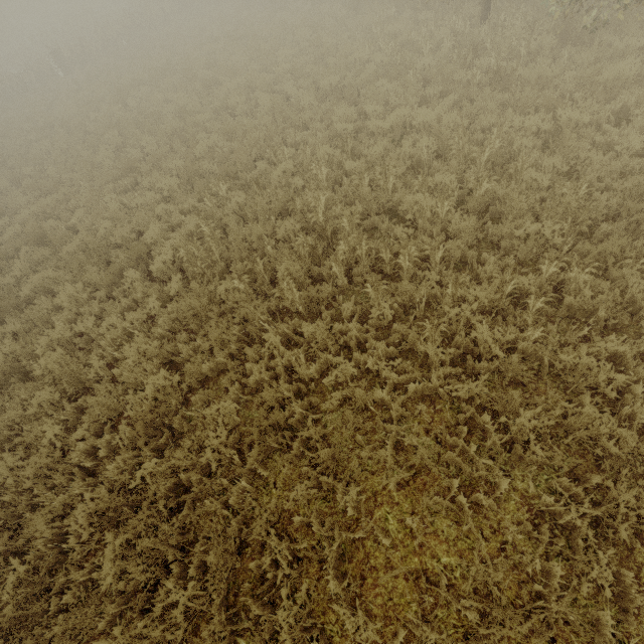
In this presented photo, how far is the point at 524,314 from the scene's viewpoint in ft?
14.1

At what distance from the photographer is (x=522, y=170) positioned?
5.56m

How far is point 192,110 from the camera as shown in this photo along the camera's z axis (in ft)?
39.3

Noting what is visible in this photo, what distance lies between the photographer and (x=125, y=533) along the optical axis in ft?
14.0

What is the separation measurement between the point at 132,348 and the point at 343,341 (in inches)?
143

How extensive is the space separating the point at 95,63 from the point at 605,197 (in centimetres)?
3193

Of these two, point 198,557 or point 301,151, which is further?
point 301,151

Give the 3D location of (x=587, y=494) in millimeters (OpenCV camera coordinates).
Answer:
(2837, 1846, 3445)

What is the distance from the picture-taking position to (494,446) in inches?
153

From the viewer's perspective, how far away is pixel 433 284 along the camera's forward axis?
5117 millimetres

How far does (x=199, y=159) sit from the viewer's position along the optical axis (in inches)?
386

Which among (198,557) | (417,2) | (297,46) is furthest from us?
(297,46)

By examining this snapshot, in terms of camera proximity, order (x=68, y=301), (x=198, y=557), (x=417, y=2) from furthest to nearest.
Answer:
(x=417, y=2) > (x=68, y=301) > (x=198, y=557)

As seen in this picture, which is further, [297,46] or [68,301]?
[297,46]

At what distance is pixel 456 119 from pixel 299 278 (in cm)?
512

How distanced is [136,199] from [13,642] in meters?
9.10

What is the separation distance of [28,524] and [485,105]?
11.4 metres

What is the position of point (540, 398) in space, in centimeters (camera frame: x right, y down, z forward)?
(266, 94, 392)

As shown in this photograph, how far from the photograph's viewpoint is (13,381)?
6.41 metres

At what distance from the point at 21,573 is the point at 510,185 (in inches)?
360

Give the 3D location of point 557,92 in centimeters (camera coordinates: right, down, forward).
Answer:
(517, -504, 706)

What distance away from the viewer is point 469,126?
7.76 meters

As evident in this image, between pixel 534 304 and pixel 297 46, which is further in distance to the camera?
pixel 297 46
